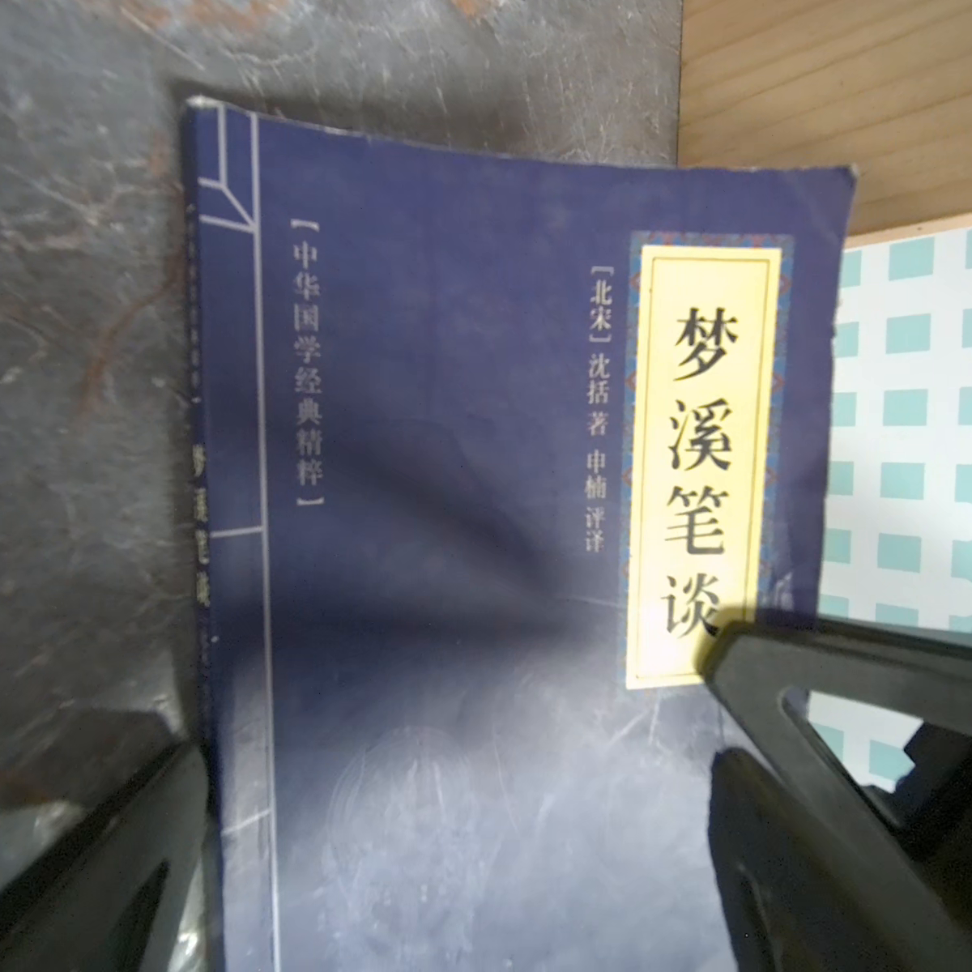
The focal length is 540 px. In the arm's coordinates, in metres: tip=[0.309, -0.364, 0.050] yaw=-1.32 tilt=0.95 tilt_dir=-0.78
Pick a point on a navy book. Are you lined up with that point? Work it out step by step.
Navy book: pixel (510, 359)
Where the gripper would land if lowered straight down: (371, 745)
Gap right in the picture ≈ 0.023 m
Gap up in the picture ≈ 0.071 m
Picture right, in the arm's axes = (cos(yaw), sin(yaw)) = (cos(-1.32), sin(-1.32)) = (0.248, -0.969)
Picture up, in the arm's axes = (-sin(yaw), cos(yaw)) = (0.969, 0.248)
Move = gap right * picture right + gap up * picture up = 0.023 * (0.248, -0.969) + 0.071 * (0.969, 0.248) = (0.075, -0.005) m
Goal = tip + move = (0.309, -0.364) + (0.075, -0.005) = (0.384, -0.369) m
Distance to move = sqrt(0.075^2 + (-0.005)^2) = 0.075 m
Lined up (within 0.02 m)? 0.075 >= 0.02, so no
